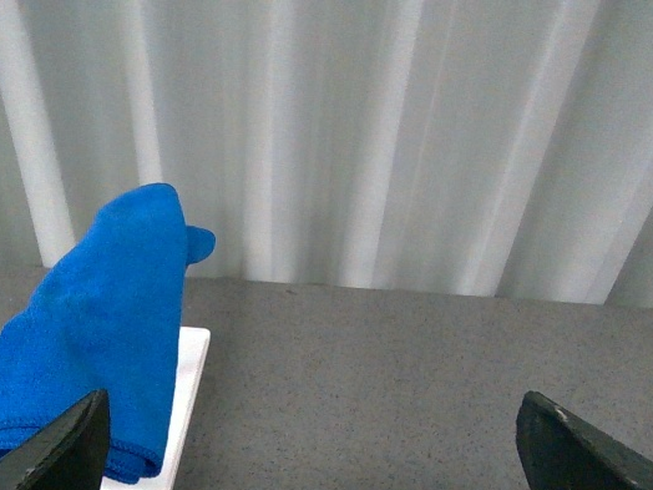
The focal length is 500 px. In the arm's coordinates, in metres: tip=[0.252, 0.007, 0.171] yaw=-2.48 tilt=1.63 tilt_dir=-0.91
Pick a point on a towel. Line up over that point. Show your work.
Towel: pixel (95, 337)
Where the gripper would land: below the image
Offset right in the image ≈ -0.118 m
Offset up in the image ≈ 0.207 m
Image right, in the arm's axes = (cos(yaw), sin(yaw)) = (cos(-2.48), sin(-2.48)) = (-0.789, -0.614)
Image up, in the arm's axes = (-sin(yaw), cos(yaw)) = (0.614, -0.789)
Move = offset right * image right + offset up * image up = -0.118 * (-0.789, -0.614) + 0.207 * (0.614, -0.789) = (0.220, -0.091) m
Goal = tip + move = (0.252, 0.007) + (0.220, -0.091) = (0.472, -0.084) m
Length of the move = sqrt(0.220^2 + (-0.091)^2) = 0.238 m
Lined up already (within 0.02 m)? 0.238 >= 0.02, so no
